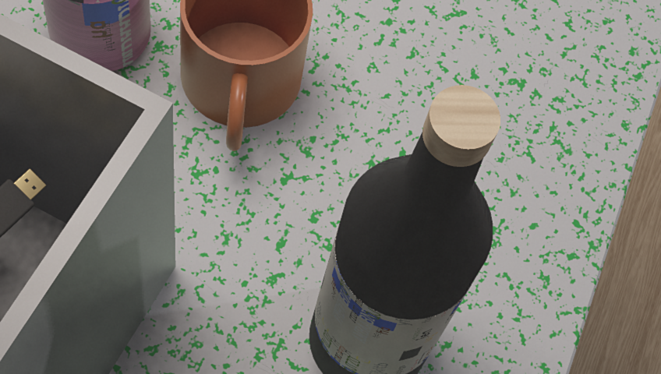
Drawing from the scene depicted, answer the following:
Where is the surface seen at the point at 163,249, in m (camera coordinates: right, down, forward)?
(-0.099, 0.037, 0.740)

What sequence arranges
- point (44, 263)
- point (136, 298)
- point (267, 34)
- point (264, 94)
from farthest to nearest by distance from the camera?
1. point (267, 34)
2. point (264, 94)
3. point (136, 298)
4. point (44, 263)

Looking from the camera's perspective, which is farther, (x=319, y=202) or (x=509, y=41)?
(x=509, y=41)

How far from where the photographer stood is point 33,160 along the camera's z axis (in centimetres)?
73.4

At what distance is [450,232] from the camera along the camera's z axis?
1.915 feet

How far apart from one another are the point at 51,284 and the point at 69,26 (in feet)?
0.930

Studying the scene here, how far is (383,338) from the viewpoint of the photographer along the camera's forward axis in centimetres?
67.4

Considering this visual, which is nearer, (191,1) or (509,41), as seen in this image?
(191,1)

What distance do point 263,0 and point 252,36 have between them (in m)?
0.034

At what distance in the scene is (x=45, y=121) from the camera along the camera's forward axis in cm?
67.3

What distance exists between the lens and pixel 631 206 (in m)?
1.690

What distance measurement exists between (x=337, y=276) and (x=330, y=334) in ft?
0.248

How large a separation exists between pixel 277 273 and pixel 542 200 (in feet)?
0.617

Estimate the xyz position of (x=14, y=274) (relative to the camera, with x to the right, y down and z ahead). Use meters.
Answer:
(-0.197, 0.055, 0.783)

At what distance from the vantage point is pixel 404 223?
22.94 inches

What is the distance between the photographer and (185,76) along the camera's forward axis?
2.719 feet

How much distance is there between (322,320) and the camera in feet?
2.381
